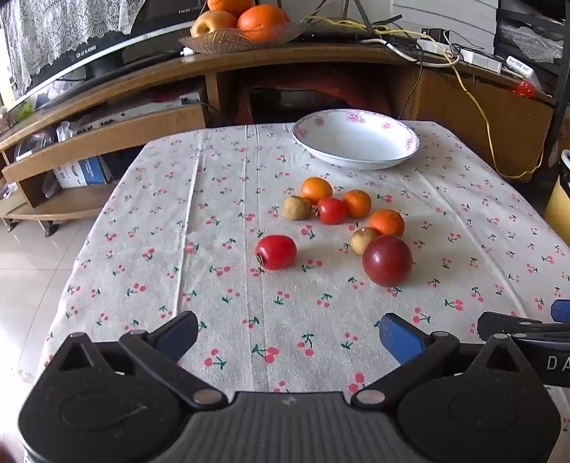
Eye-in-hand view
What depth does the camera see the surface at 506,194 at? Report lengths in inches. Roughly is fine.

Looking through the camera, the surface at 506,194 is about 12 inches away.

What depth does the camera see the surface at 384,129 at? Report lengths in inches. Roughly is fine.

Looking through the camera, the surface at 384,129 is about 16 inches away.

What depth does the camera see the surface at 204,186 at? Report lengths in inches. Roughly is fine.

Looking through the camera, the surface at 204,186 is about 13 inches away.

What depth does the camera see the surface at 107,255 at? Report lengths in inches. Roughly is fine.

Looking through the camera, the surface at 107,255 is about 10 inches away.

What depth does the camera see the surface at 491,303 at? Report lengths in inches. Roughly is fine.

Looking through the camera, the surface at 491,303 is about 8 inches away.

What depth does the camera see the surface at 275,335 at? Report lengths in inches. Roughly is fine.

Looking through the camera, the surface at 275,335 is about 8 inches away.

